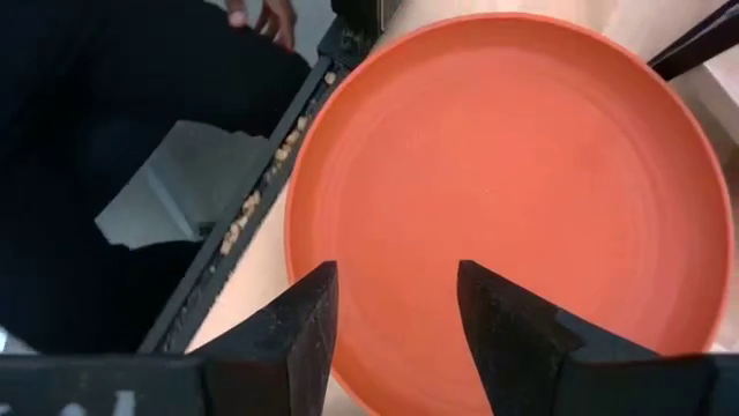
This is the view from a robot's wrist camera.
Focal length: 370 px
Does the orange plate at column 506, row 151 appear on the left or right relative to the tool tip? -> Right.
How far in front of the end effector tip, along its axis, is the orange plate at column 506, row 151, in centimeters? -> About 8.3 centimeters.
